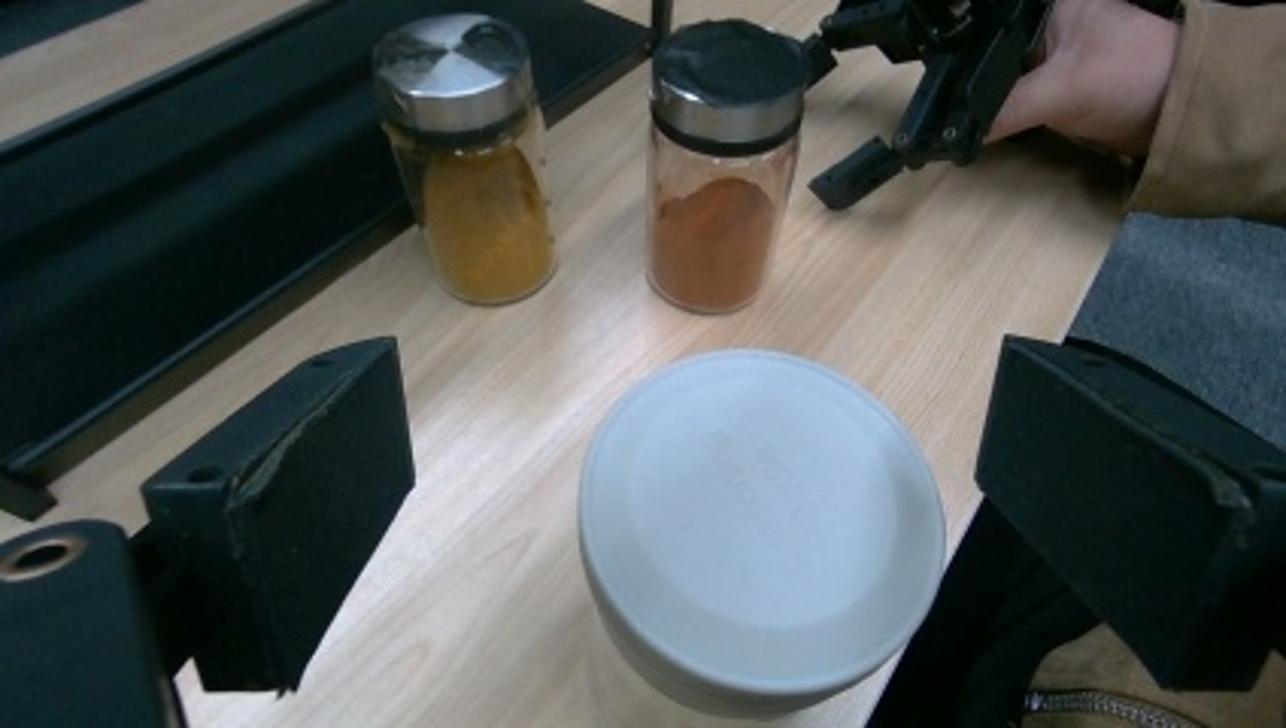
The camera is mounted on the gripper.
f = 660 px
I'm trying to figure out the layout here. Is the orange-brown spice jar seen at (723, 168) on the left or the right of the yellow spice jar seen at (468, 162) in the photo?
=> right
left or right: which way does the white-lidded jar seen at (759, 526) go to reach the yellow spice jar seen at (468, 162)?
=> left
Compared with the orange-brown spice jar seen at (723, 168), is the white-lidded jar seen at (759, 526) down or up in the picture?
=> down
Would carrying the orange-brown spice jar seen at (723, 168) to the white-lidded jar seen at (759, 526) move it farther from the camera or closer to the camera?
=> closer
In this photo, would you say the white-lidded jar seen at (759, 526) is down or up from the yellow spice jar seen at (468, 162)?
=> down
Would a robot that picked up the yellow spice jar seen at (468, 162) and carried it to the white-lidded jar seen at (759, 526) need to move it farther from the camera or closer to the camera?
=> closer
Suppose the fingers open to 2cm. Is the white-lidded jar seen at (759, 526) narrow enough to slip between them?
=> no
